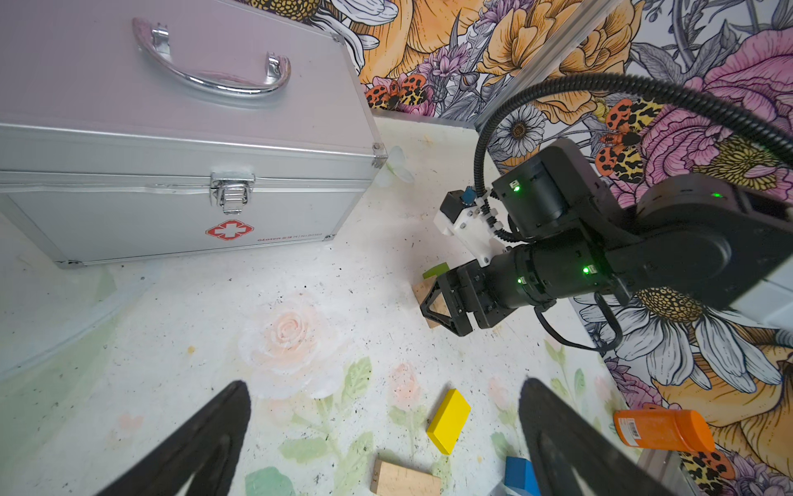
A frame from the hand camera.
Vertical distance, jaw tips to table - 22.9 cm
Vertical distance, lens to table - 32.3 cm
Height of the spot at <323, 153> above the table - 15.9 cm
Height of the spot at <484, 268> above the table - 12.5 cm
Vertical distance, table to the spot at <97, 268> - 0.0 cm
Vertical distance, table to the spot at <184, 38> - 16.3 cm
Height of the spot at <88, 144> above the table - 15.2 cm
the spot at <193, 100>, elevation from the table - 16.0 cm
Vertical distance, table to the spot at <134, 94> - 16.0 cm
